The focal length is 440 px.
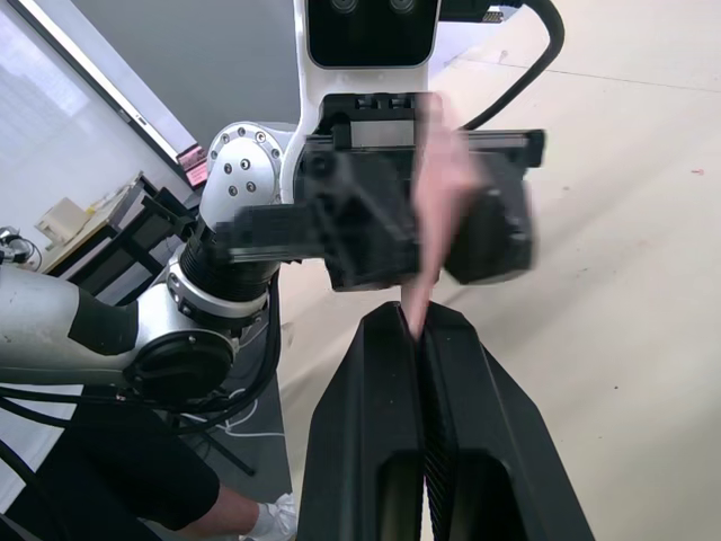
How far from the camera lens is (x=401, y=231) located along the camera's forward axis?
0.262ft

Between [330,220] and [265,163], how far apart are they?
13.7 centimetres

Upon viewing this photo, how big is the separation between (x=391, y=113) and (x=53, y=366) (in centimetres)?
25.3

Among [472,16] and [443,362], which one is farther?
[472,16]

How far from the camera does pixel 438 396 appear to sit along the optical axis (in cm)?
6.5

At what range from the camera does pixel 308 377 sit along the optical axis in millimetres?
355

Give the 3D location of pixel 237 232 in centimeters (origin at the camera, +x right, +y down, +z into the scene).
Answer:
(-3.9, -1.2, 14.5)

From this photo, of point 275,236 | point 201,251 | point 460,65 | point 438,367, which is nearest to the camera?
point 438,367

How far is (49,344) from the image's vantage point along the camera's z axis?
0.26 meters

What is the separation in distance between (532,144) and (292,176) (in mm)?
90

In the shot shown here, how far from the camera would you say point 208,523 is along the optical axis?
870 mm

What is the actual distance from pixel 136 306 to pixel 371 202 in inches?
10.46

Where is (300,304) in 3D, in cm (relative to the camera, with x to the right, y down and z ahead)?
(-5.7, 3.4, 43.8)

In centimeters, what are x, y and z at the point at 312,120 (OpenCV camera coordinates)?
(-1.7, -5.6, 16.5)

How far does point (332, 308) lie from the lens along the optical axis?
0.40m

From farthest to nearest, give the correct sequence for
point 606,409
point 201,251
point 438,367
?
point 201,251 > point 606,409 > point 438,367

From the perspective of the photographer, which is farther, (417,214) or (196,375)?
(196,375)

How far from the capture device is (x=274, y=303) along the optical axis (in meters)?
0.32

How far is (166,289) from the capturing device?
29.5 centimetres

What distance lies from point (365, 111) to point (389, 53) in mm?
23

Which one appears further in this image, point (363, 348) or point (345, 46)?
point (345, 46)

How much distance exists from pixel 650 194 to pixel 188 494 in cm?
88.0

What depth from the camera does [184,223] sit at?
279 millimetres
